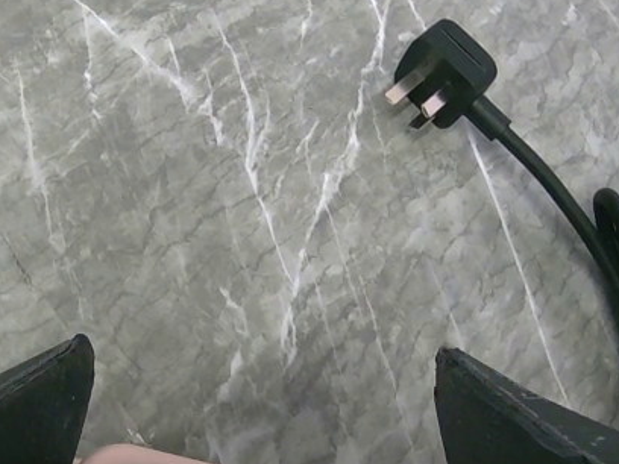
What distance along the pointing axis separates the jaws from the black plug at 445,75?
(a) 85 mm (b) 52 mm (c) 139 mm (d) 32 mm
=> (c) 139 mm
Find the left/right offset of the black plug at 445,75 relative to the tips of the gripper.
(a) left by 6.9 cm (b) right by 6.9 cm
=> (b) right by 6.9 cm
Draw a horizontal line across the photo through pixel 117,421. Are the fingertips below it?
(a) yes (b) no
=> (b) no
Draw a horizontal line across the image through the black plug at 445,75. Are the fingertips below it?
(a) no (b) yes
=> (b) yes
